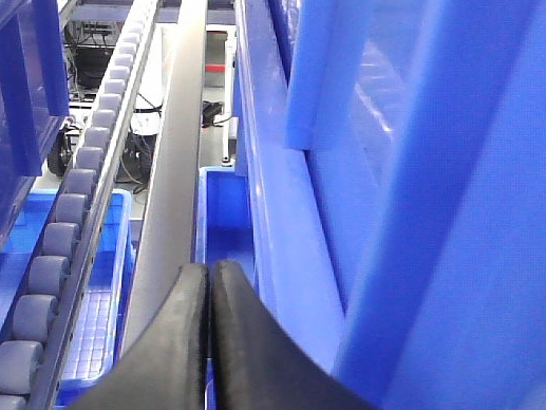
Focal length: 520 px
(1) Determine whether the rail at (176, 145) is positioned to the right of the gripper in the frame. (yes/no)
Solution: no
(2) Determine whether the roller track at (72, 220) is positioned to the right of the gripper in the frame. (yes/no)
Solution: no
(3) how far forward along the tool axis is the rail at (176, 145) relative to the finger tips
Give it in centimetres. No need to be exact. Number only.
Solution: 39
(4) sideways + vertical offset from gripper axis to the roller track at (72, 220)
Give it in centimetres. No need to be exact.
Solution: 11 left / 13 down
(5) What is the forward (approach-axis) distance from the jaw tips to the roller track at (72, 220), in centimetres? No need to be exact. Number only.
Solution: 29
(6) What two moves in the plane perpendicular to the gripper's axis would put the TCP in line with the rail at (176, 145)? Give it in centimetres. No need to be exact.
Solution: 3 left / 9 down
